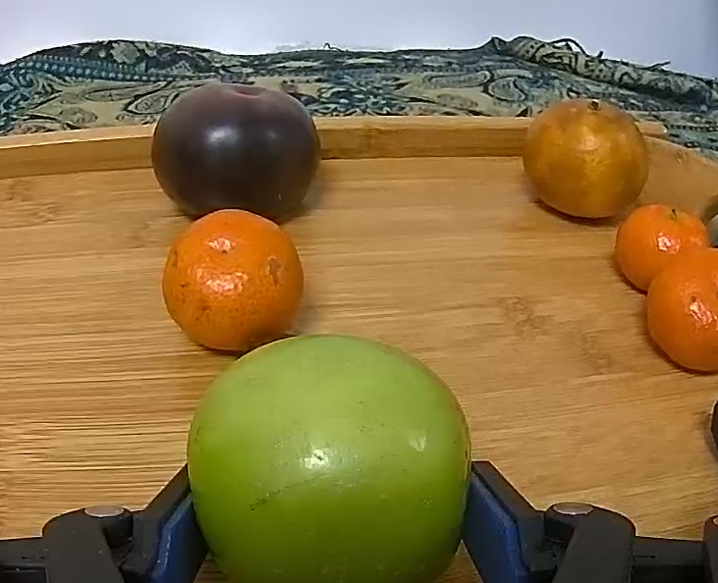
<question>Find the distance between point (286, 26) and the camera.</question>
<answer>0.598 m</answer>
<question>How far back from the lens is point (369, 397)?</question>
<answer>0.123 m</answer>
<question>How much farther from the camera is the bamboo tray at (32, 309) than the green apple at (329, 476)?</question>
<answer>0.118 m</answer>
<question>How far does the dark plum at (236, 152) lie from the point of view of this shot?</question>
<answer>0.260 m</answer>
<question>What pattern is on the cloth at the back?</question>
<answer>Paisley-like swirls</answer>
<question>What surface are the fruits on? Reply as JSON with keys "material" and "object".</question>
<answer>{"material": "wood", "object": "tray"}</answer>
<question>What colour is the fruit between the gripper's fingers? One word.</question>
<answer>Green</answer>
